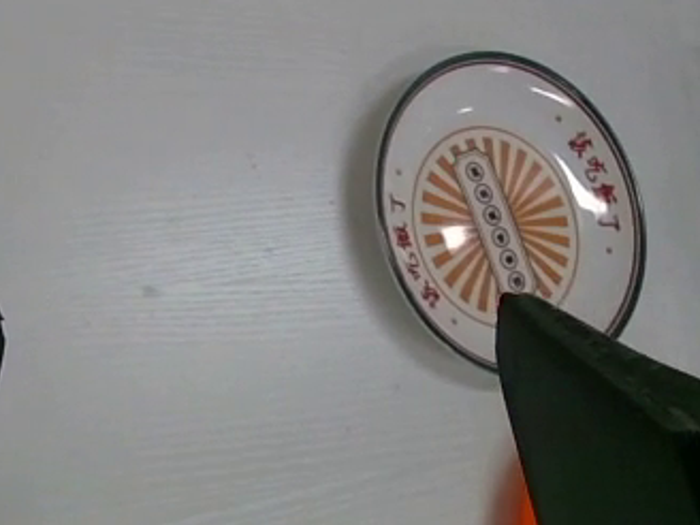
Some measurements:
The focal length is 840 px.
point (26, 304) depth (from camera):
34 cm
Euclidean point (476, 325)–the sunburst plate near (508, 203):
7 cm
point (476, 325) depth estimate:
44 cm
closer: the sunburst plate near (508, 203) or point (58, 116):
point (58, 116)
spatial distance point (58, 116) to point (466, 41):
24 cm
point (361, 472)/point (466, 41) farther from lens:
point (466, 41)
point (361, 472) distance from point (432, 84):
20 cm
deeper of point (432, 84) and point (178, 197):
point (432, 84)
